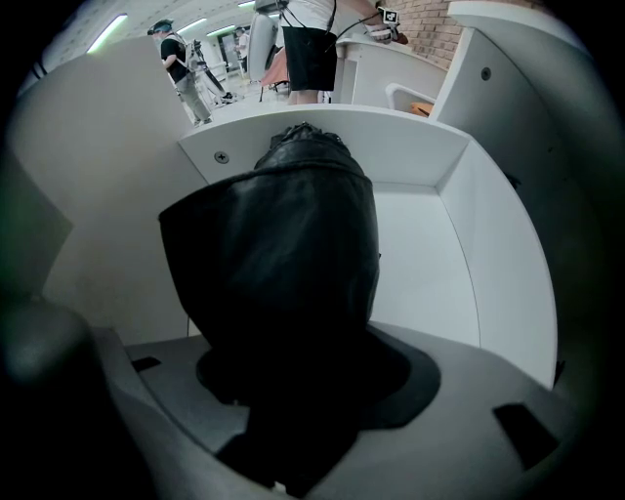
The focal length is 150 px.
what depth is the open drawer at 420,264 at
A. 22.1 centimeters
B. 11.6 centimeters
B
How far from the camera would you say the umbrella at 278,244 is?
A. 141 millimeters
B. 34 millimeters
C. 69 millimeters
C
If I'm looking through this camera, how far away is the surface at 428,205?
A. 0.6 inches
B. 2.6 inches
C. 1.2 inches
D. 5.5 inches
D
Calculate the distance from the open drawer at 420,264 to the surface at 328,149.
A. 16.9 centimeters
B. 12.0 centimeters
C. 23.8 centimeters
B
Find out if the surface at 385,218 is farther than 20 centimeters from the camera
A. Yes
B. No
B
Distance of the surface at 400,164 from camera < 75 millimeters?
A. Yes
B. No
B
